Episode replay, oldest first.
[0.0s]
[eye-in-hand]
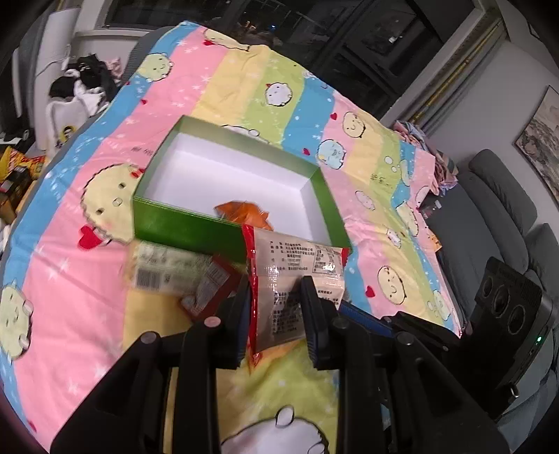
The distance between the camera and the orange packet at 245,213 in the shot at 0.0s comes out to 24.3 centimetres.
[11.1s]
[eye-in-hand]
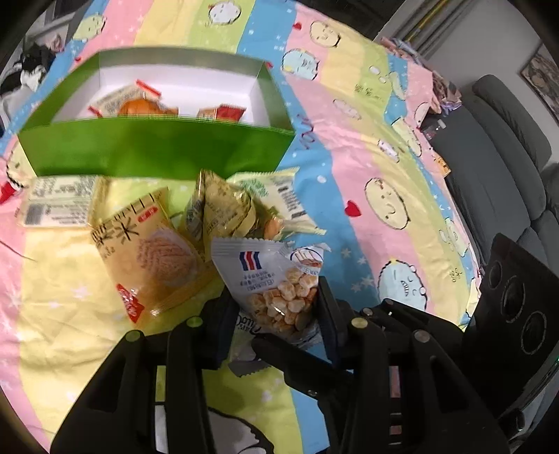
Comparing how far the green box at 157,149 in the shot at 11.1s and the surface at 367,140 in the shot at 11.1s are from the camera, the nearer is the green box at 157,149 in the shot at 11.1s.
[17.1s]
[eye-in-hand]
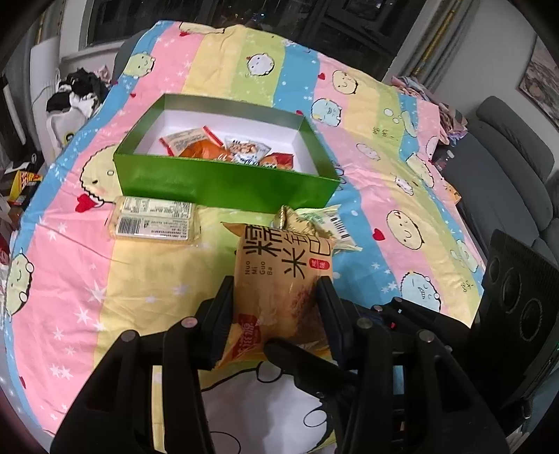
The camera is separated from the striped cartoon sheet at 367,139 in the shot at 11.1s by 39.3 centimetres.
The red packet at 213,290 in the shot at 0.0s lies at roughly 18.5 centimetres from the camera.
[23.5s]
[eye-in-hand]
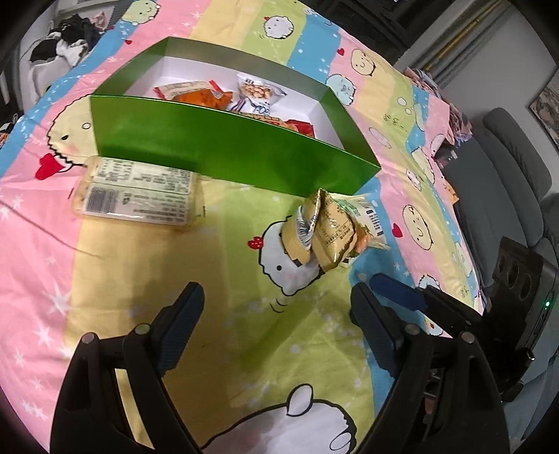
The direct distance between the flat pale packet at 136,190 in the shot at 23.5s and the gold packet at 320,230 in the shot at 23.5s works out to 14.8 centimetres.
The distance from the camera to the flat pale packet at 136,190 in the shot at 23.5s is 13.0 centimetres.
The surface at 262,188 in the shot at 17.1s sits 24.6 centimetres from the camera.
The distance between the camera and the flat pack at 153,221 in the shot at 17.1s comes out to 20.2 centimetres.
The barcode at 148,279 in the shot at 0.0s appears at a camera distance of 17.8 centimetres.
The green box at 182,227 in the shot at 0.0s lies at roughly 19.8 centimetres from the camera.
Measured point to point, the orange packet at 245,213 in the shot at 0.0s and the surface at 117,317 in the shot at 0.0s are 18.3 centimetres apart.
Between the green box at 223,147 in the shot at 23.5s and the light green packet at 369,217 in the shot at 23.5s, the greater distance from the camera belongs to the light green packet.
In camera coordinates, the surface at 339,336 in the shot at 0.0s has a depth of 7.1 centimetres.
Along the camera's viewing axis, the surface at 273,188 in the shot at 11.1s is 17.5 centimetres out.
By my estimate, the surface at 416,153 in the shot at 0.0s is 77.6 centimetres from the camera.
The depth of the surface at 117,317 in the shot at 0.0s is 14.9 centimetres.
